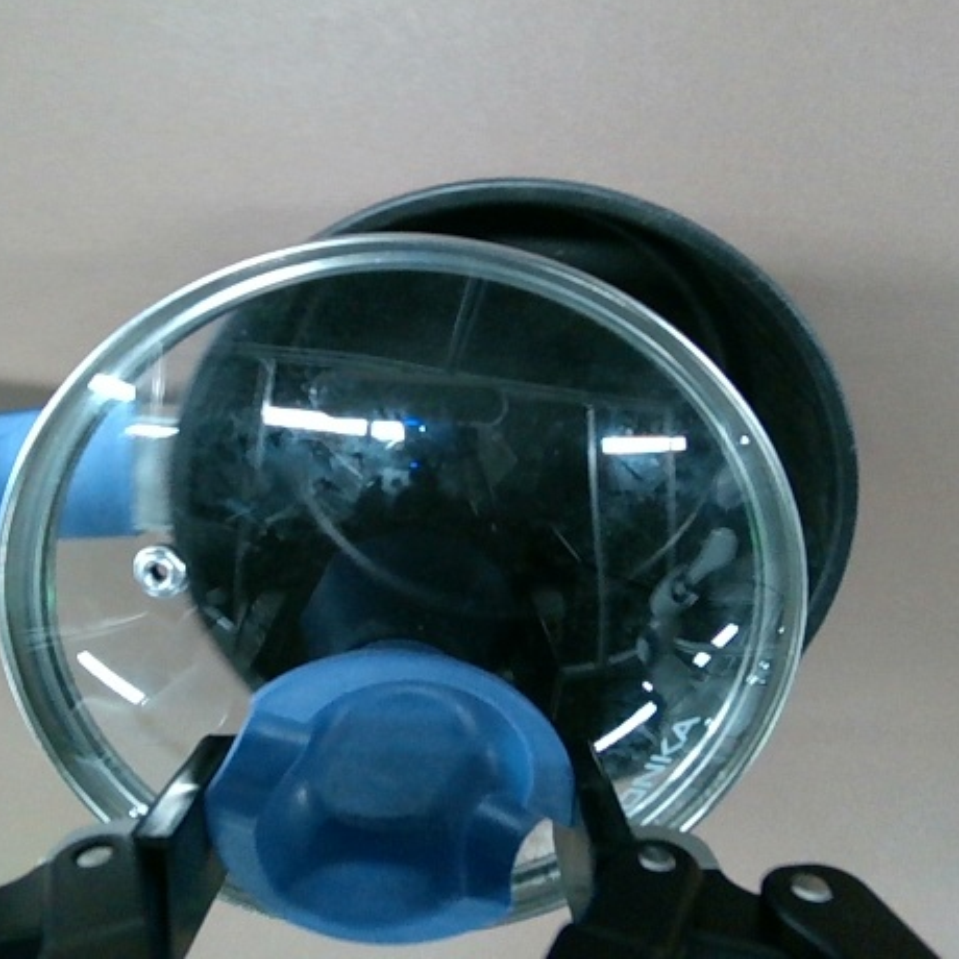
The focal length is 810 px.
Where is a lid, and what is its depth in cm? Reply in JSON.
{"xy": [438, 443], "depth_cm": 17.1}
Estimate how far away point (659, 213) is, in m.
0.22
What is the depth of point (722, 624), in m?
0.17
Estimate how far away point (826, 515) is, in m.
0.23
